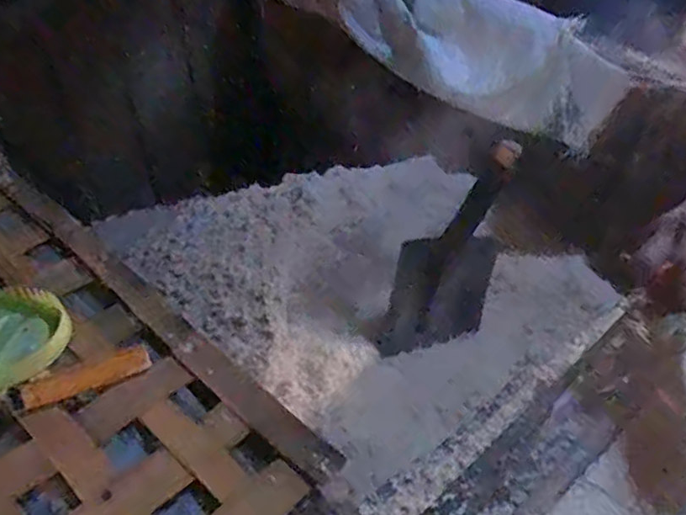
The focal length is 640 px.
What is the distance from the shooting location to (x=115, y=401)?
553mm

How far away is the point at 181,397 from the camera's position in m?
0.560

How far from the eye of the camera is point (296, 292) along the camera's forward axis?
109.8cm

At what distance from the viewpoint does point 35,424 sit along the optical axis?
21.04 inches

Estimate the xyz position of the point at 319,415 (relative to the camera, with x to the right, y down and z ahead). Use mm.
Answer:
(-35, 240, 979)

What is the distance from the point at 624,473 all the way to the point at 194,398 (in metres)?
0.387

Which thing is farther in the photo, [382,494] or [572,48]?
[572,48]

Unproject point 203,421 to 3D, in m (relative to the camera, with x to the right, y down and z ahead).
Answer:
(-0.118, 0.139, 0.548)

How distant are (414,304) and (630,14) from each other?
5.524 ft

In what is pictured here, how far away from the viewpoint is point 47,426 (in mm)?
533

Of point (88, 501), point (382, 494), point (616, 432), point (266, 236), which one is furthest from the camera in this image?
point (266, 236)

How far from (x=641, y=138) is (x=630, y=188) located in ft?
0.319

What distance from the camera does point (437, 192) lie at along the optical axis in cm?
120.5

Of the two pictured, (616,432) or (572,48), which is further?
(572,48)

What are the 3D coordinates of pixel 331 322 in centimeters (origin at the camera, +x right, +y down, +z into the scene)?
(-1.9, 11.2, 110.8)

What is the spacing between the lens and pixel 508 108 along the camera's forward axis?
1301mm

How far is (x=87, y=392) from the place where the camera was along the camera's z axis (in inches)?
21.89

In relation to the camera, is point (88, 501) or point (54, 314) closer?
point (88, 501)

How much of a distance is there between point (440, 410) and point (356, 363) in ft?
0.544

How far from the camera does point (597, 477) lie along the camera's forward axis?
0.568 m

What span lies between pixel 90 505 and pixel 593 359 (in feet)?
1.640

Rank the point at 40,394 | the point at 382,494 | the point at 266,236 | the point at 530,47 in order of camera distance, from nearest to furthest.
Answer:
the point at 40,394
the point at 382,494
the point at 266,236
the point at 530,47

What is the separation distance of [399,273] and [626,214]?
456mm
